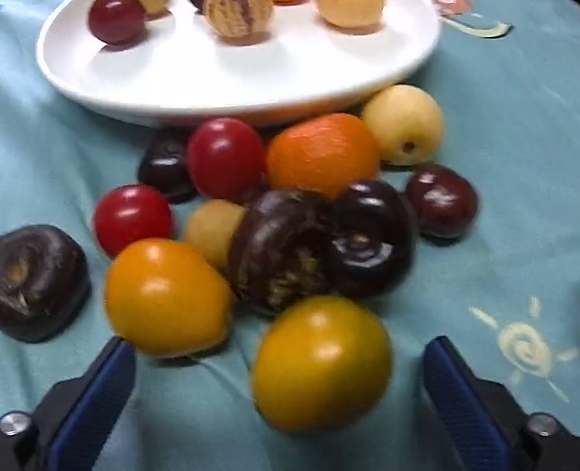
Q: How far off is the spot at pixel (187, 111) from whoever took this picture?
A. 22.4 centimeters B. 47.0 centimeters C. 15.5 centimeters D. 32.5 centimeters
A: C
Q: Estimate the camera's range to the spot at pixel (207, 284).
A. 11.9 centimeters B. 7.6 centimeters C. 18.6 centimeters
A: A
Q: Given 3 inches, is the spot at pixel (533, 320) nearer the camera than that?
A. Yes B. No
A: B
